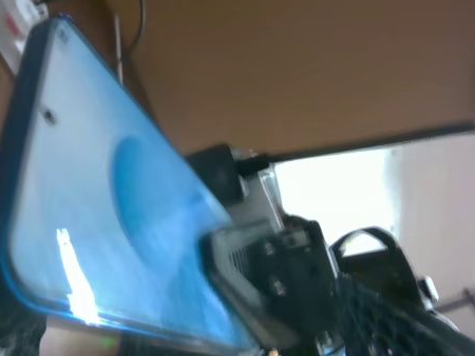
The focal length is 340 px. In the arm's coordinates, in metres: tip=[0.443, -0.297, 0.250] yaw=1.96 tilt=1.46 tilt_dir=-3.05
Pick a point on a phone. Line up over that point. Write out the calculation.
Phone: at (100, 210)
Spot straight below the gripper: (159, 293)
Gap right in the image: about -0.034 m
Gap up in the image: about 0.005 m
Image right, in the arm's axes = (cos(yaw), sin(yaw)) = (cos(1.96), sin(1.96)) = (-0.379, 0.925)
Image up, in the arm's axes = (-sin(yaw), cos(yaw)) = (-0.925, -0.379)
Move = gap right * image right + gap up * image up = -0.034 * (-0.379, 0.925) + 0.005 * (-0.925, -0.379) = (0.008, -0.033) m
Goal = tip + move = (0.443, -0.297) + (0.008, -0.033) = (0.451, -0.330) m
Distance to move = sqrt(0.008^2 + (-0.033)^2) = 0.034 m
Lined up already (within 0.02 m)? 0.034 >= 0.02, so no
